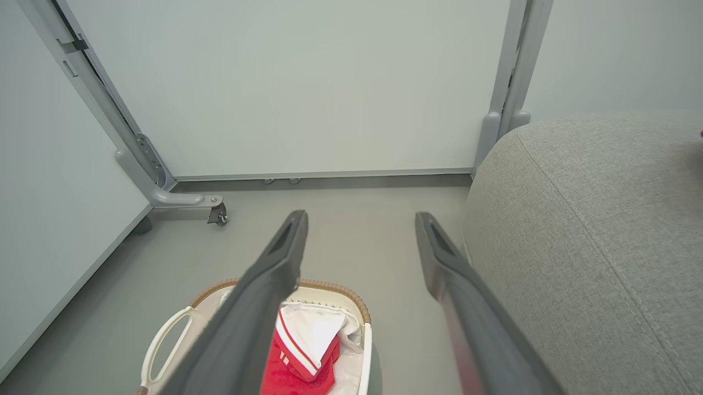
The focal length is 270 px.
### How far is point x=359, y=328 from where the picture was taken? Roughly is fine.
42 cm

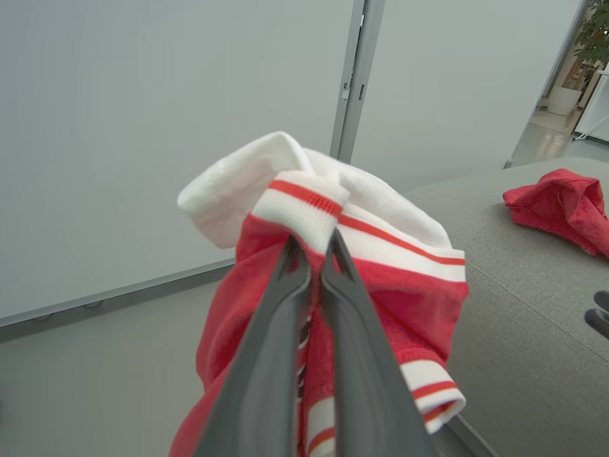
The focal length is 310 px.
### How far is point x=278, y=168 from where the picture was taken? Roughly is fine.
10 cm

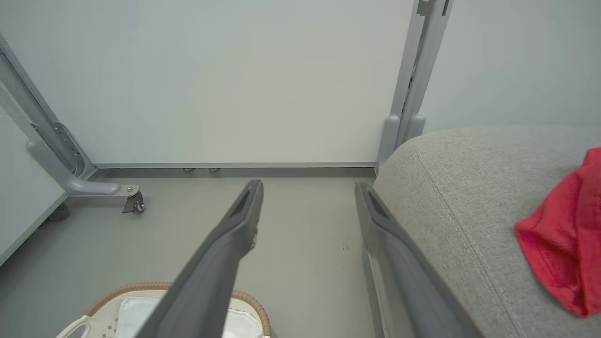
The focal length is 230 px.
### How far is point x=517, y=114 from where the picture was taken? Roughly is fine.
60 cm

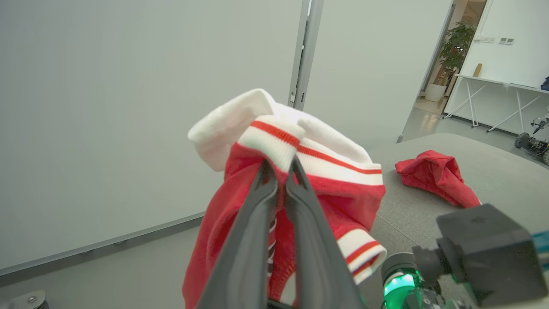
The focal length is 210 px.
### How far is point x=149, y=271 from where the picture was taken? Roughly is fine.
60 cm

